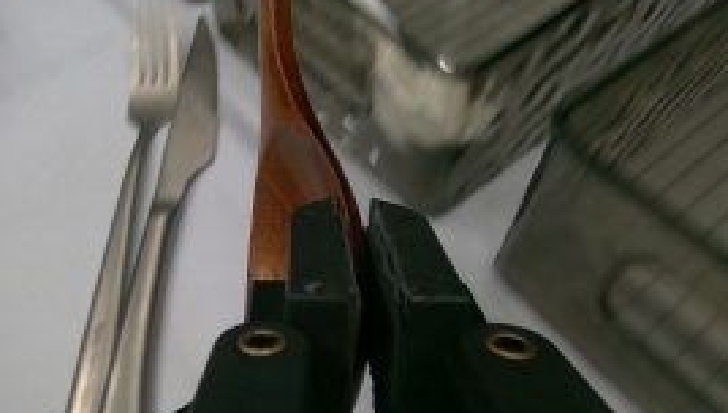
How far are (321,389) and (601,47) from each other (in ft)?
0.626

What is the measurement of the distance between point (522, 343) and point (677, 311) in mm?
99

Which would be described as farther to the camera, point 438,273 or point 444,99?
point 444,99

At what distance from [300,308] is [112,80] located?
23.6 cm

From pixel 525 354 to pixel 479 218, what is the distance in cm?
16.0

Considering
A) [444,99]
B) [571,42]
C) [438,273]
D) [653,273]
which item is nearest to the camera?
[438,273]

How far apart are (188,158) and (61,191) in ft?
0.179

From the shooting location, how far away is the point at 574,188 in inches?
6.18

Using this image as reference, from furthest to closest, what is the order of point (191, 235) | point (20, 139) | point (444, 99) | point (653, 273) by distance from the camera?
1. point (20, 139)
2. point (191, 235)
3. point (444, 99)
4. point (653, 273)

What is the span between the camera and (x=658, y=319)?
0.160 m

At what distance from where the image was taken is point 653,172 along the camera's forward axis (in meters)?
0.241

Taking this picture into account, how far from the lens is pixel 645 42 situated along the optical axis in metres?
0.254

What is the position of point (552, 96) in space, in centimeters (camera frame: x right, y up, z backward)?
(6.7, 4.0, -22.1)

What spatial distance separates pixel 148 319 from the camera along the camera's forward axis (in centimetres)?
19.7

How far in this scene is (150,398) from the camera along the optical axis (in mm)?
186

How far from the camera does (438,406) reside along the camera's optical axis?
0.249 ft

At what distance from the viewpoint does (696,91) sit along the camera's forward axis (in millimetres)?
251

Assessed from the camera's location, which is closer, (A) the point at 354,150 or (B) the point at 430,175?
(B) the point at 430,175

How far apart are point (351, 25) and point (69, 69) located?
0.539 feet

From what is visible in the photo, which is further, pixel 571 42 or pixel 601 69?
pixel 601 69

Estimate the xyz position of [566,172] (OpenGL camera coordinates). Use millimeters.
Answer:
(50, 9, -156)

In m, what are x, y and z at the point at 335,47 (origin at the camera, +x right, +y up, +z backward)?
(-0.010, 0.055, -0.203)

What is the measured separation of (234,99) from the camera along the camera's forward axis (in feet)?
0.857
